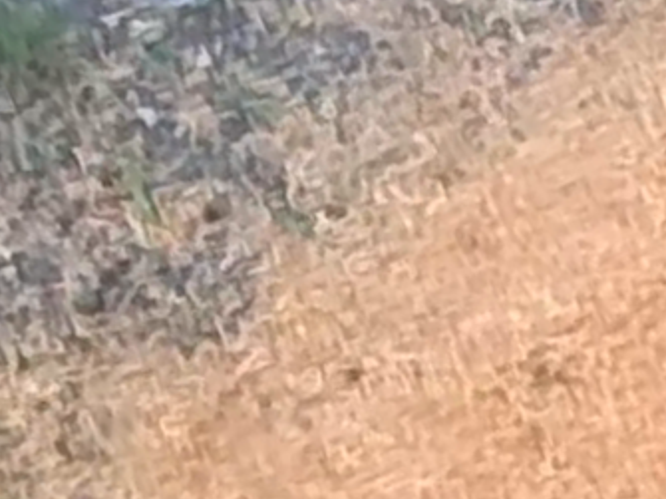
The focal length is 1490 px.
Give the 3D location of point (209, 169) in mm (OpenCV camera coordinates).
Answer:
(-103, -68, 1260)

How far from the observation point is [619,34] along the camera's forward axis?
52.02 inches

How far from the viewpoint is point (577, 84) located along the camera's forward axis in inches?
51.19

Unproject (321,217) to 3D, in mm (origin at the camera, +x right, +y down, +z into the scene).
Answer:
(-9, -27, 1237)

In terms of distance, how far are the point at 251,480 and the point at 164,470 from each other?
66 millimetres

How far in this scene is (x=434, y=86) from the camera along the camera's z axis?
1.294m

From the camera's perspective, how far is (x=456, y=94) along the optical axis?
4.244ft

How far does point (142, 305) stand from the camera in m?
1.194

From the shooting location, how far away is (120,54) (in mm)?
1318

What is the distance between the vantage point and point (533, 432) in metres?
1.126

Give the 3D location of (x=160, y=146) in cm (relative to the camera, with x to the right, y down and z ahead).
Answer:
(-14.6, -8.9, 127.2)

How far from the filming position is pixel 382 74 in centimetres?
130.1

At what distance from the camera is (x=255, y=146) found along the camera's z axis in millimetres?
1272

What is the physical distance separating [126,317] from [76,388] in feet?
0.222
